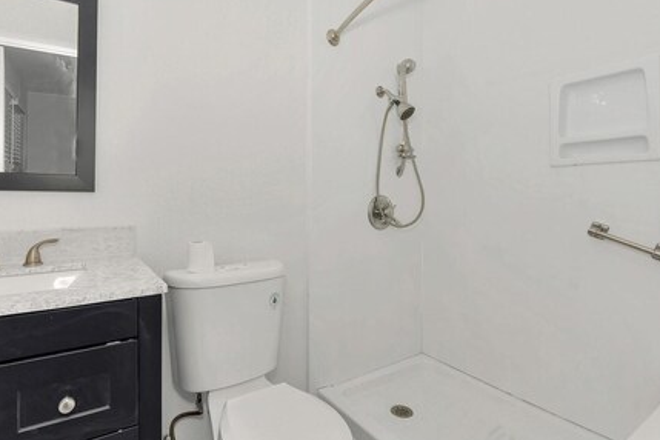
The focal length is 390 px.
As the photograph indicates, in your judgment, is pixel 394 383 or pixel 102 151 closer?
pixel 102 151

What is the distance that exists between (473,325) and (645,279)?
2.57 feet

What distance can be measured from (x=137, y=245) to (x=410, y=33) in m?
1.79

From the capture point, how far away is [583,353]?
1.68m

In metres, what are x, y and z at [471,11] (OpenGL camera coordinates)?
(0.72, 1.07, -2.02)

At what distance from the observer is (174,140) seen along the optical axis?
4.84 feet

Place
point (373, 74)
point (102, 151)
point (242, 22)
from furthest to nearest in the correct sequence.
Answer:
point (373, 74)
point (242, 22)
point (102, 151)

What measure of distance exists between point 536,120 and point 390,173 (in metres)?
0.72

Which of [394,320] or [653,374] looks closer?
[653,374]

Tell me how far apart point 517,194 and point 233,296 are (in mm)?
1382

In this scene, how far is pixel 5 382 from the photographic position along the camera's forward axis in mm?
797

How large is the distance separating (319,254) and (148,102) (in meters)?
0.98

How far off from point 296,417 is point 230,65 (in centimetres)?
135

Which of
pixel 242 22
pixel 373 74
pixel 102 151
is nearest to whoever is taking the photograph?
pixel 102 151

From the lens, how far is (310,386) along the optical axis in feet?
6.22

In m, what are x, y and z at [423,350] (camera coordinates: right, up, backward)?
(0.55, -0.77, -2.34)

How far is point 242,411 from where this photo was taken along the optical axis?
4.06 feet

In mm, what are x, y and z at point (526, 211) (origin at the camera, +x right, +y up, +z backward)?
(906, 41, -1849)

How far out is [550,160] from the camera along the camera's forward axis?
1754 millimetres

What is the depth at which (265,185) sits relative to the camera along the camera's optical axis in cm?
171

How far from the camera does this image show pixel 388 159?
2.12m

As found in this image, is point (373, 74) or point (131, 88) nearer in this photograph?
point (131, 88)

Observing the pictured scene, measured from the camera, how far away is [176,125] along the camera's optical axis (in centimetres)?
147
